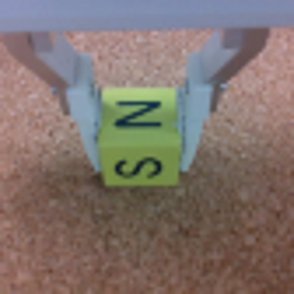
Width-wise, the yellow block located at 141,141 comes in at four centimetres.
